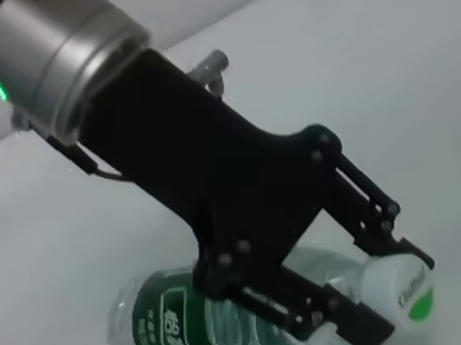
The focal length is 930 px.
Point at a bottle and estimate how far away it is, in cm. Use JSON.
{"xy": [170, 333], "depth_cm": 42.5}
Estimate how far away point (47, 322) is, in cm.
59.3
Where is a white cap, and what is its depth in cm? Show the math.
Location: (397, 282)
Endpoints: (396, 256), (396, 328)
Apparent span = 328 - 256 = 72 px
Actual span ~ 3.0 cm
Depth = focal length * actual span / apparent span = 930 * 3.0 / 72 = 38.8 cm
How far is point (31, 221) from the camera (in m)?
0.729
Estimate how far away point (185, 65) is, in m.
0.900
